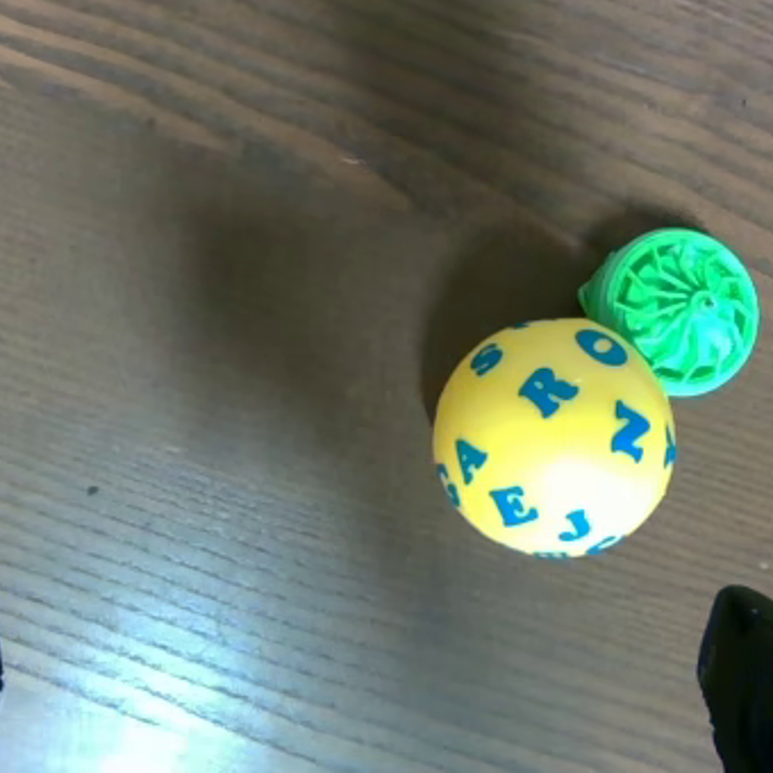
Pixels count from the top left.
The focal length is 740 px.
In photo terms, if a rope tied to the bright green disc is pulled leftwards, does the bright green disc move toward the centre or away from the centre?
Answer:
toward the centre
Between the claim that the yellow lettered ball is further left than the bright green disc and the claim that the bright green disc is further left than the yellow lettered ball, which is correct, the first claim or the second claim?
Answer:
the first claim
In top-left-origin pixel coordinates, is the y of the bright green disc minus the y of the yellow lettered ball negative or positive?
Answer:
negative
